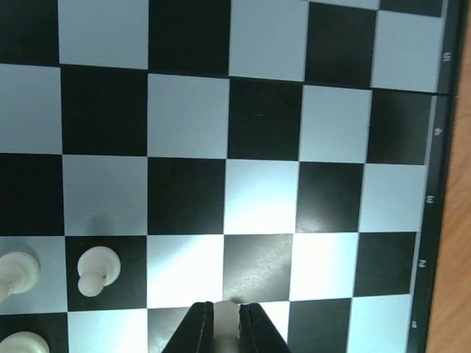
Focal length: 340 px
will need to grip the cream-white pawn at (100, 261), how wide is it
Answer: 15 mm.
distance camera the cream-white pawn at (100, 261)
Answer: 127 mm.
